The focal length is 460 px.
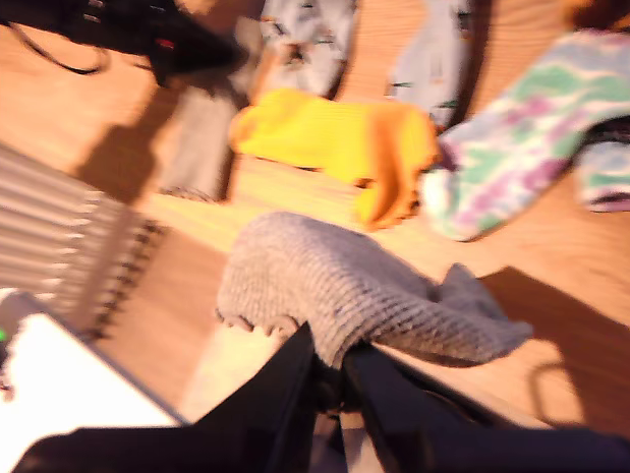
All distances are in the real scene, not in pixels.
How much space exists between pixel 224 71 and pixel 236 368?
0.945 m

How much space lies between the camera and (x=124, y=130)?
51.0cm

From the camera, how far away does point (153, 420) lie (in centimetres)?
39.8

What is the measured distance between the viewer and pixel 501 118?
1.066ft

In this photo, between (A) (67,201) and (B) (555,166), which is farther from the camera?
(A) (67,201)

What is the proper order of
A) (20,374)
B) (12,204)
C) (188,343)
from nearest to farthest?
(20,374), (12,204), (188,343)

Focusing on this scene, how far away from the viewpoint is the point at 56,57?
59.8 cm

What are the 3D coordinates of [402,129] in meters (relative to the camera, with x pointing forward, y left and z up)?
(0.338, -0.064, 0.078)

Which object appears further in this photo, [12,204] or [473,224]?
[12,204]

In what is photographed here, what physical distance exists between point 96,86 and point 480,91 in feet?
1.431

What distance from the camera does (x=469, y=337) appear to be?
12.2 centimetres

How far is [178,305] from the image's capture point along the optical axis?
137.6 cm

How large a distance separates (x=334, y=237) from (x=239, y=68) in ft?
1.161

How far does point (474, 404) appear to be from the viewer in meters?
0.306

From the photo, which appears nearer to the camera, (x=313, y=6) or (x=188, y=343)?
(x=313, y=6)

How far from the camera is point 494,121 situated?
32.6cm

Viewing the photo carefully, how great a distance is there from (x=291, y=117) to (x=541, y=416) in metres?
0.288

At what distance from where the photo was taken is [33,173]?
1122 mm

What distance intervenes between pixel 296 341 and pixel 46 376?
17.89 inches

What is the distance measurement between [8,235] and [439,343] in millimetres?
1245

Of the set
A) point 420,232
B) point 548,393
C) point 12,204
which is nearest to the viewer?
point 548,393

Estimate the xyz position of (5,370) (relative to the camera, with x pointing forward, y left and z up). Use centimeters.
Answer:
(49.1, 32.7, -14.2)

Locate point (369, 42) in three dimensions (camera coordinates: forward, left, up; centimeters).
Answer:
(40.7, -4.8, 17.1)
